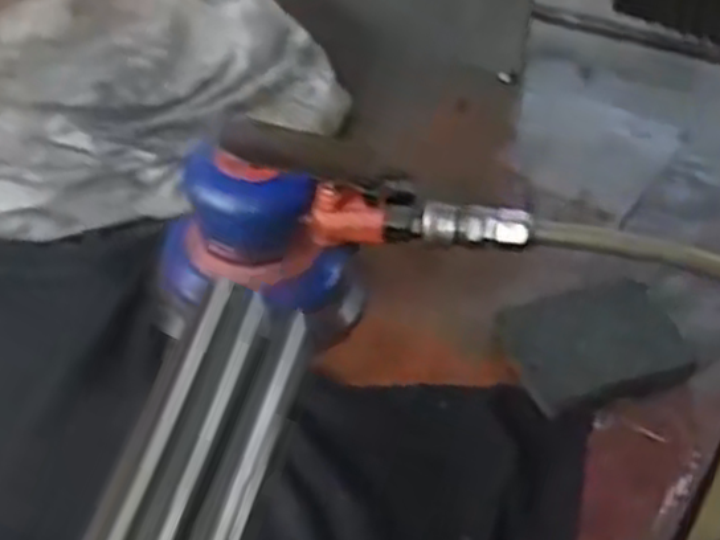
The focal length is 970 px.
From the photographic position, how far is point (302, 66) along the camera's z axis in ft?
2.071

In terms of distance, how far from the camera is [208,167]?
1.571 feet

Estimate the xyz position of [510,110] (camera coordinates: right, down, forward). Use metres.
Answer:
(0.103, -0.109, 0.662)

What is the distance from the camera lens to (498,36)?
0.661 metres

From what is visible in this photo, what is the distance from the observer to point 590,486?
0.444m

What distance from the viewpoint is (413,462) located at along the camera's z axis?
450 millimetres

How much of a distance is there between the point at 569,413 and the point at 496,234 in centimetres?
9.4

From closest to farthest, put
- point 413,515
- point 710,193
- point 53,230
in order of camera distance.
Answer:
point 413,515
point 53,230
point 710,193

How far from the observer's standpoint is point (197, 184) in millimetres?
480

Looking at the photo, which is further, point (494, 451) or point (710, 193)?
point (710, 193)

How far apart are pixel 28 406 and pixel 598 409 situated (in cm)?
28.0

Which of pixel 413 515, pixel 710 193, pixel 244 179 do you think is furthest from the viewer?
pixel 710 193

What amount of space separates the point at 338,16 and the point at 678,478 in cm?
42.4

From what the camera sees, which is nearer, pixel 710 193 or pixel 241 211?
pixel 241 211

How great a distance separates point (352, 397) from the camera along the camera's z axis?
0.477 metres

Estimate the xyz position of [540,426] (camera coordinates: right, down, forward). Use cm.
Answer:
(8.7, 7.5, 46.4)

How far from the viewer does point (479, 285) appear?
534 millimetres

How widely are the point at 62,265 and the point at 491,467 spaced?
10.33 inches

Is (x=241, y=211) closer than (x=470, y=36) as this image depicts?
Yes

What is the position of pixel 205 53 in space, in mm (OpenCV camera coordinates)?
(-96, -135, 609)

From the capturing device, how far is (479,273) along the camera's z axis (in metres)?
0.539

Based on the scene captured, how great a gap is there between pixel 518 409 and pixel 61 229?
276mm

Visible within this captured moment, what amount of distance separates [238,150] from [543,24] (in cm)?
146.5
